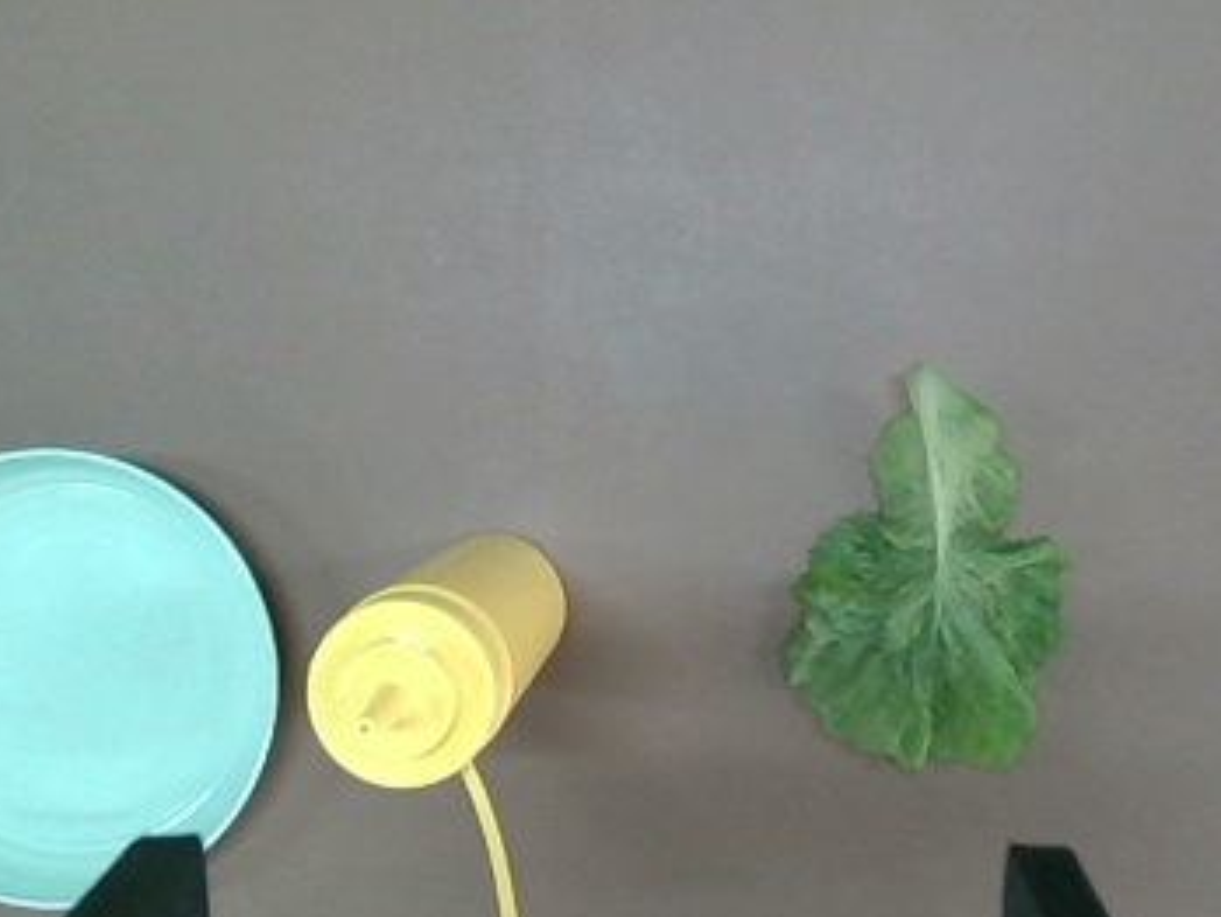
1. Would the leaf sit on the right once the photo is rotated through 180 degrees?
no
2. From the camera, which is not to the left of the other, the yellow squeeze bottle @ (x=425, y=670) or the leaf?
the leaf
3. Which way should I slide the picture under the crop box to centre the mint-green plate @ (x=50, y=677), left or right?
right
